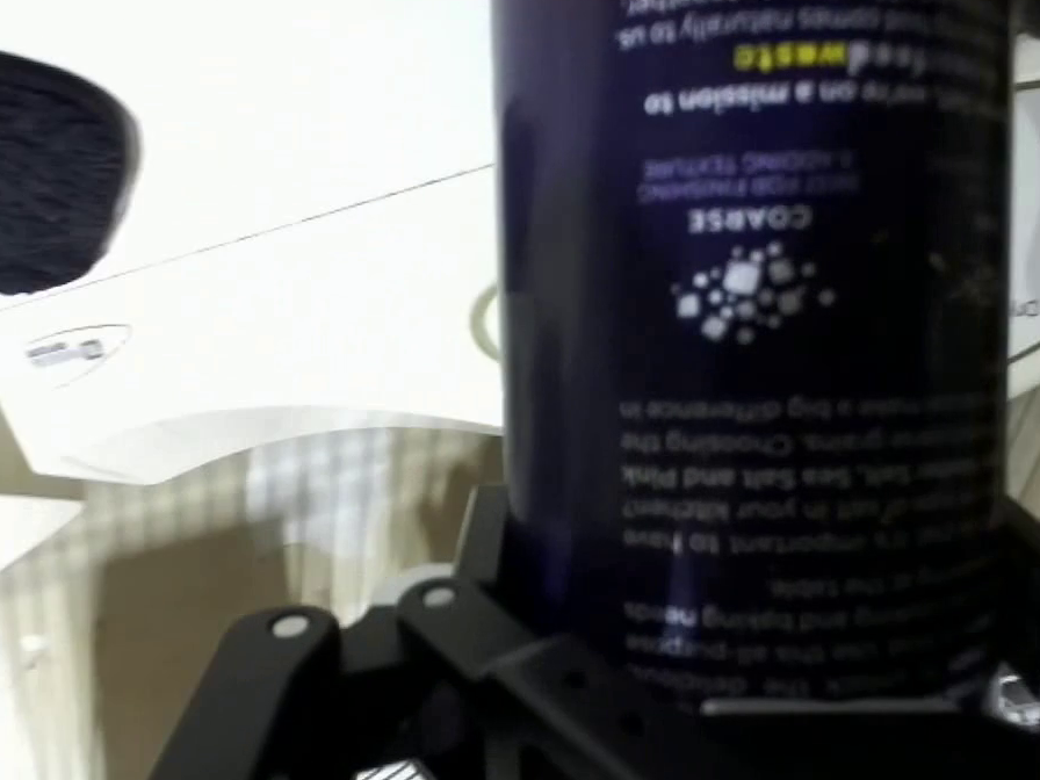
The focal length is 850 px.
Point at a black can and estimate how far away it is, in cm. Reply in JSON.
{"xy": [757, 330], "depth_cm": 10.4}
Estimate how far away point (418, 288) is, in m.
0.411
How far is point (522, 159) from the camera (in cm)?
12.0
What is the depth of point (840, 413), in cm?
10.5
